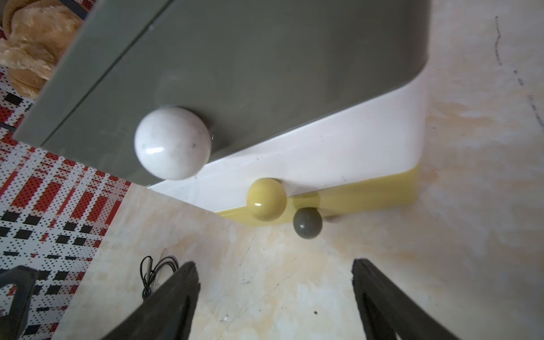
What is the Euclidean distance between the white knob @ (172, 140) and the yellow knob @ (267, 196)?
around 2.6 inches
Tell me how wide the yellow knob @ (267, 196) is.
around 1.1 inches
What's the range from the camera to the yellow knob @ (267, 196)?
around 4.9 inches
